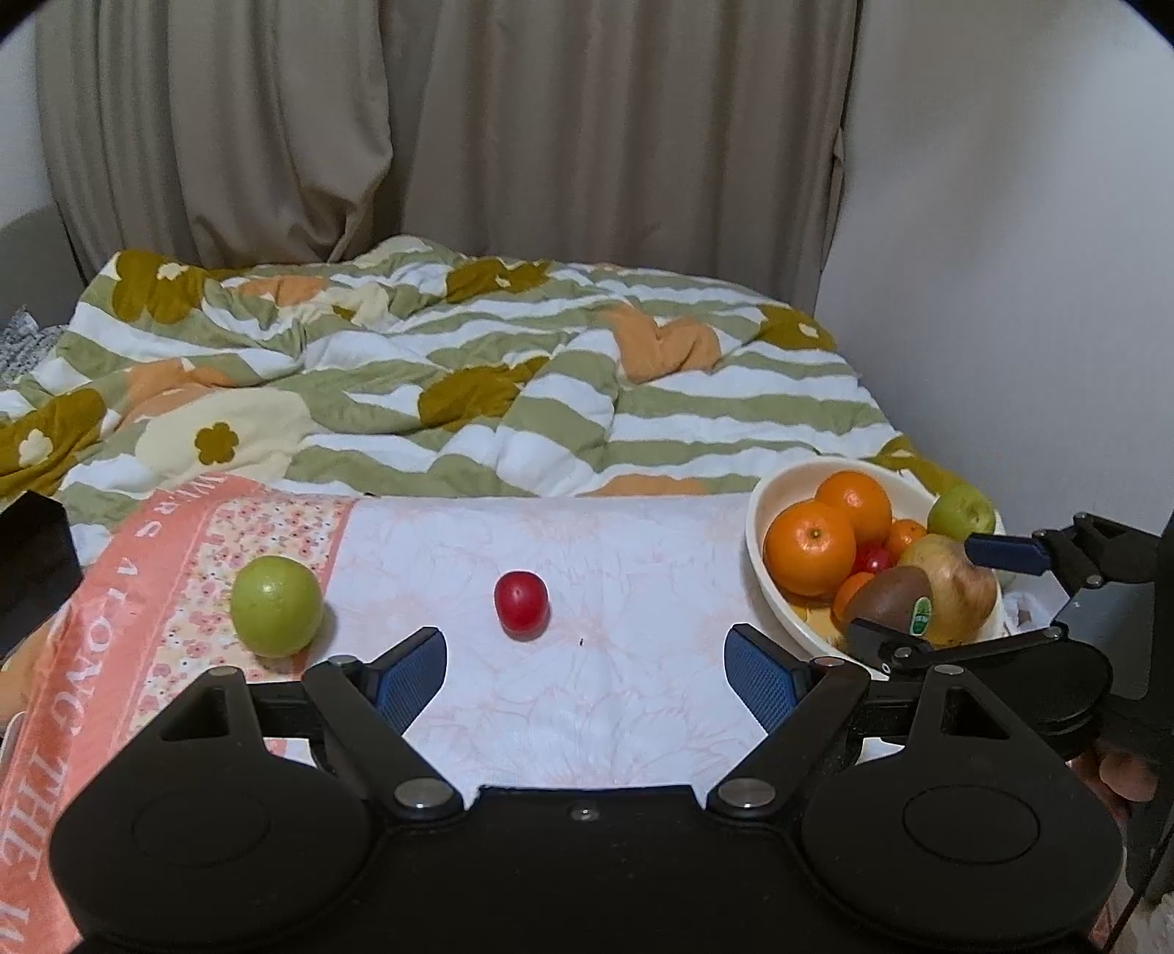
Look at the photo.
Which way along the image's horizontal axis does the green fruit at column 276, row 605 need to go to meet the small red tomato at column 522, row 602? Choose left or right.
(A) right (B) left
A
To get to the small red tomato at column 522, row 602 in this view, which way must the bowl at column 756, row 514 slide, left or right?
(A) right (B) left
B
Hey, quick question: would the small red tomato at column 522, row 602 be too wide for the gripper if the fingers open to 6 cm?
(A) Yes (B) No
B
